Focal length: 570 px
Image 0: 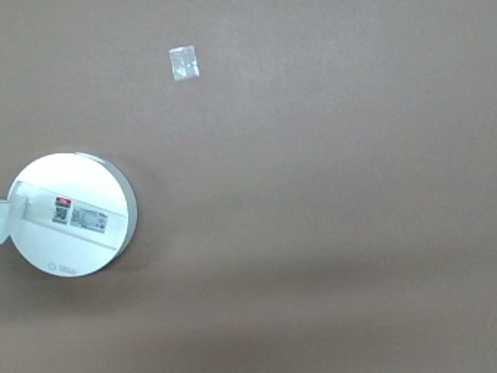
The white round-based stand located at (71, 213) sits 21 inches from the camera.
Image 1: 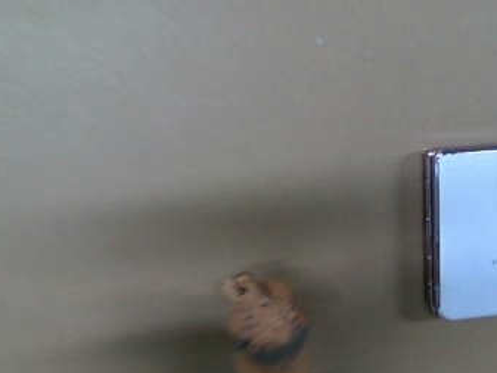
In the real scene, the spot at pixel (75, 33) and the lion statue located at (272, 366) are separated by 7 inches, point to point.
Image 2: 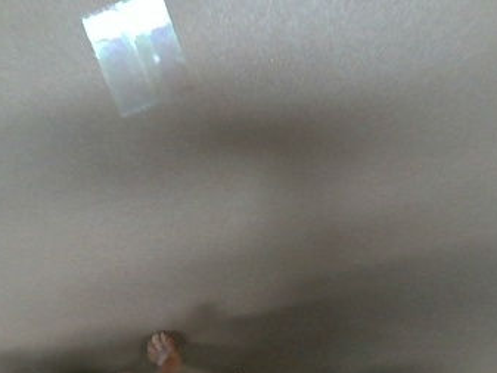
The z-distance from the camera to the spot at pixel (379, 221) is 7 inches.
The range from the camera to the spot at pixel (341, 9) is 6 inches.
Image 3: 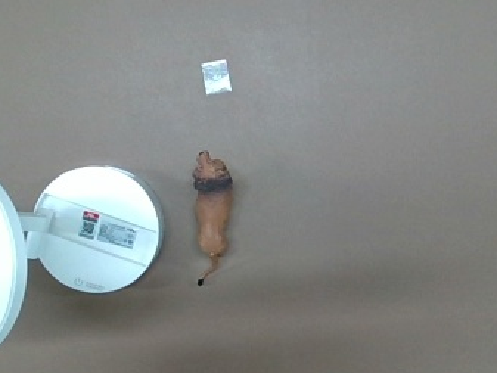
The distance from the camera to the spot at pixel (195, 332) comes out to 22 inches.
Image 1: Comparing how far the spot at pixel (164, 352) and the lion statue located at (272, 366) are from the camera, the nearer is the lion statue located at (272, 366).
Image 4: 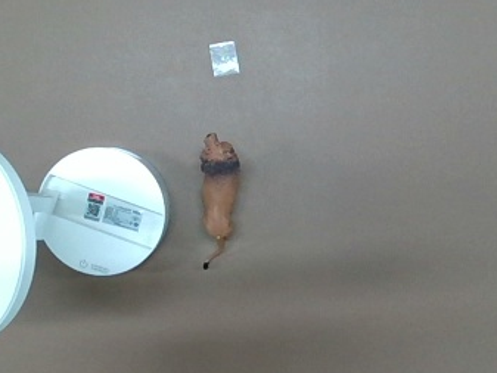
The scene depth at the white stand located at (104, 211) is 20 inches.
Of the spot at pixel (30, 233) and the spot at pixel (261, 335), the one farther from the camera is the spot at pixel (261, 335).
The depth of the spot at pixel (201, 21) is 21 inches.
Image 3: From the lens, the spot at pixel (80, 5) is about 21 inches away.
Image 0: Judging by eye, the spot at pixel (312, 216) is 22 inches from the camera.
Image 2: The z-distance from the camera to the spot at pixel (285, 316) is 7 inches.
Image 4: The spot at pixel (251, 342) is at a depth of 22 inches.
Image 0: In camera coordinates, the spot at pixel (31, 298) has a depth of 22 inches.
